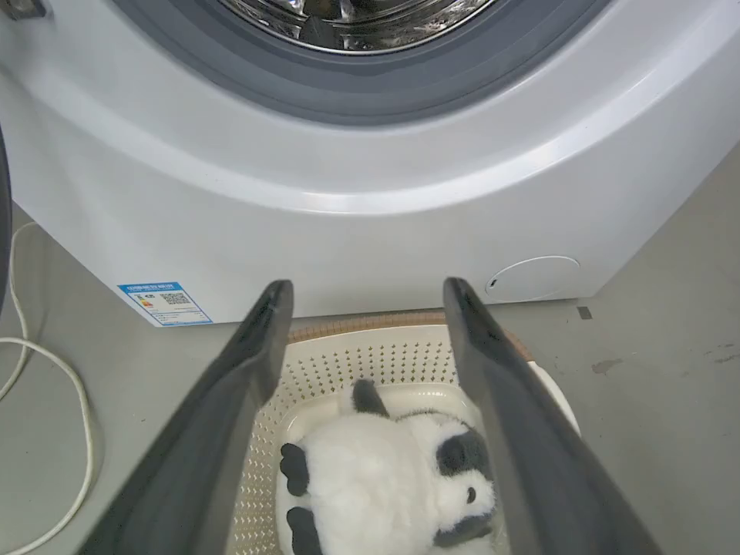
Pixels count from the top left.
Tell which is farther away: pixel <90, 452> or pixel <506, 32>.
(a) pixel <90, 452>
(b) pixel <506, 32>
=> a
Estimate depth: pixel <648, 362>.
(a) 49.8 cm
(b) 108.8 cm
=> a
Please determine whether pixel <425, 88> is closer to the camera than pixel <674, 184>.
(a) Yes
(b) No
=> a
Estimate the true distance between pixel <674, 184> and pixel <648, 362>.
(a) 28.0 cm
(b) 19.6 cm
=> a
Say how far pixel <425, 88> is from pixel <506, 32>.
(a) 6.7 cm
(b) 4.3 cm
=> a
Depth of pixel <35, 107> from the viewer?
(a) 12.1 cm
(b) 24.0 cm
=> b
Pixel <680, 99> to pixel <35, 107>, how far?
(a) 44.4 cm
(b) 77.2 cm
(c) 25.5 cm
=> a
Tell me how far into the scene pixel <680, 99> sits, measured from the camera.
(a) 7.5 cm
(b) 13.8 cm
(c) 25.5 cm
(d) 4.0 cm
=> c
